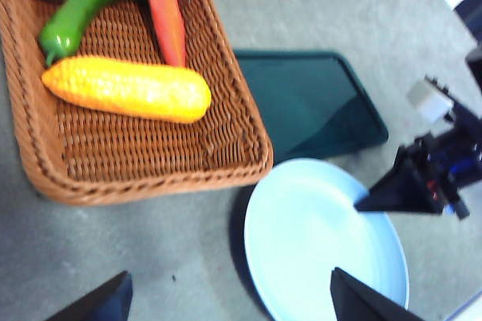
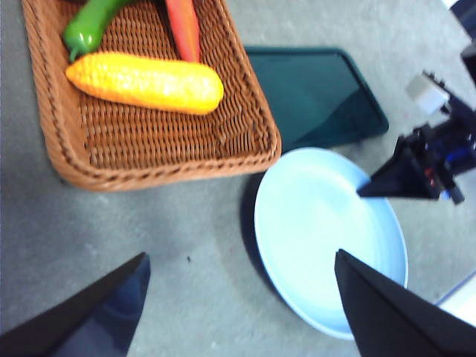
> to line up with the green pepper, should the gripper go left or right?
Left.
